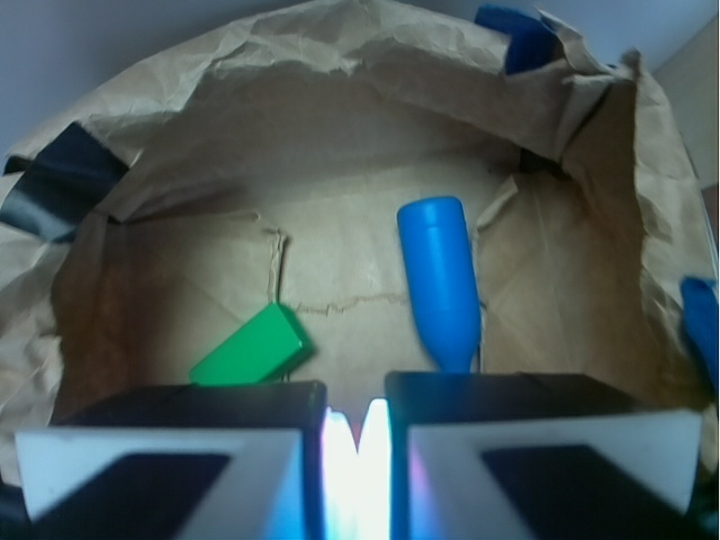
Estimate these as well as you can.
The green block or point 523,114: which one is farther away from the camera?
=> the green block
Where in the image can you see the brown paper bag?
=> 339,46
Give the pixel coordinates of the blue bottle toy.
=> 439,282
